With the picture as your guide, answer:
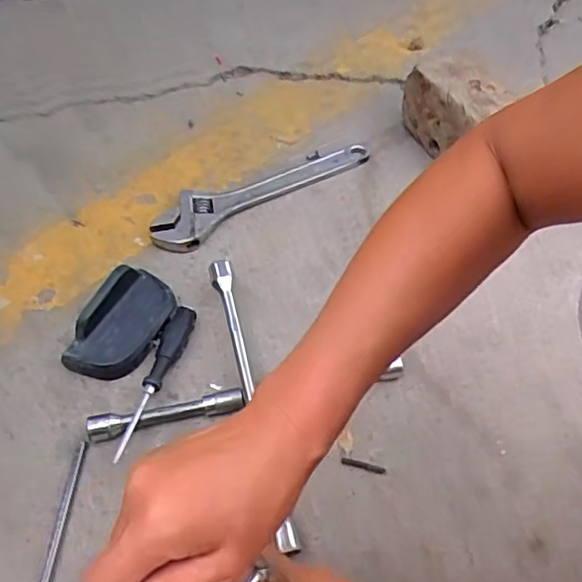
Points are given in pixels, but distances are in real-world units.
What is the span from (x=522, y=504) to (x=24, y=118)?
2.911 ft

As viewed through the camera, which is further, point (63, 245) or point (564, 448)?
point (63, 245)

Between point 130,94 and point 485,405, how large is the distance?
0.735 metres

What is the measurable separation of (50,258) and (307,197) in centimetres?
36.8

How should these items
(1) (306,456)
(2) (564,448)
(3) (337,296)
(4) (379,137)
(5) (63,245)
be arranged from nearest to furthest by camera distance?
1. (1) (306,456)
2. (3) (337,296)
3. (2) (564,448)
4. (5) (63,245)
5. (4) (379,137)

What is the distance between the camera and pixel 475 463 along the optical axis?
597 mm

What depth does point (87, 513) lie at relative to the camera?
0.561m

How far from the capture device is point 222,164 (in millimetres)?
845

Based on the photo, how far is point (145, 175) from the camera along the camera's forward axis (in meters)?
0.843

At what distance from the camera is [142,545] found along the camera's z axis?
0.831 feet

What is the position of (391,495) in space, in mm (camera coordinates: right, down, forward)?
(103, 210, 576)

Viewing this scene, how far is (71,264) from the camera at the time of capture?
746 mm

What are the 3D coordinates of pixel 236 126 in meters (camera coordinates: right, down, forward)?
(-0.088, -0.266, 0.911)

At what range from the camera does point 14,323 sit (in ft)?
2.273

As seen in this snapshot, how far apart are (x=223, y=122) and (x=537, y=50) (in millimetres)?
735

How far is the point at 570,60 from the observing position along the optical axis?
125.3 centimetres

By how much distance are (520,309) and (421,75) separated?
403 mm

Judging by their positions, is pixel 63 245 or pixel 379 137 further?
pixel 379 137

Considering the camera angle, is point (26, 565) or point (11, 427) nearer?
point (26, 565)

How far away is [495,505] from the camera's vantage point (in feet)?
1.886

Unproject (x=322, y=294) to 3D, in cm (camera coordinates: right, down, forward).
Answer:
(4.1, 0.5, 73.5)

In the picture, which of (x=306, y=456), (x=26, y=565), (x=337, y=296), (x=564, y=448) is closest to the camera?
(x=306, y=456)

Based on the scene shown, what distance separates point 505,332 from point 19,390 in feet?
1.901
